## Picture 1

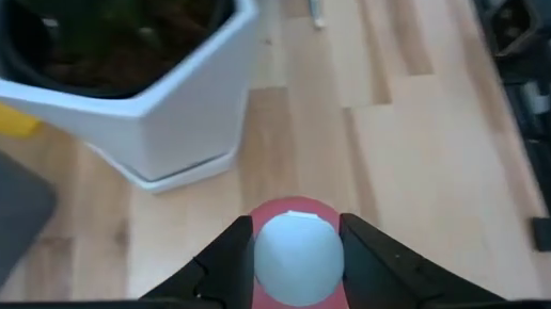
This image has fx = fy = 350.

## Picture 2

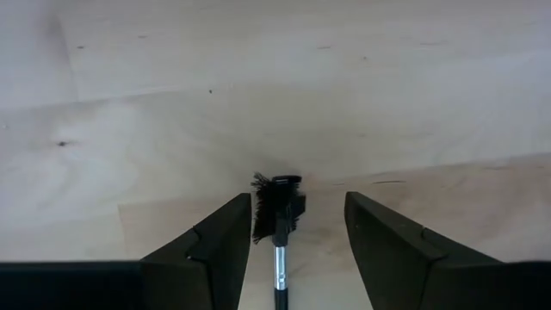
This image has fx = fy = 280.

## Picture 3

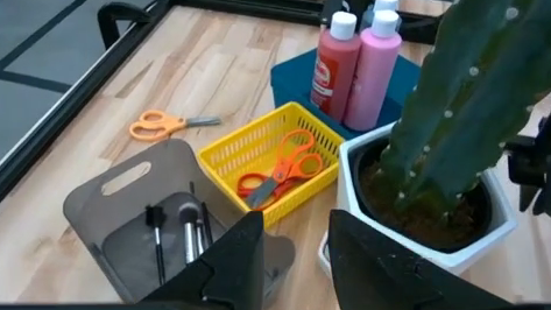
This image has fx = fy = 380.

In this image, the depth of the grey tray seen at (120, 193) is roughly 39.4 centimetres.
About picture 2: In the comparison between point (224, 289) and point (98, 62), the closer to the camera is point (224, 289).
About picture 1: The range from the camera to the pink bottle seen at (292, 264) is 9.7 centimetres.
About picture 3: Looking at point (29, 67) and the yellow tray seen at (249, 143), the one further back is point (29, 67).
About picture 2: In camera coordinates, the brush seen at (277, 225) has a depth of 11.6 centimetres.
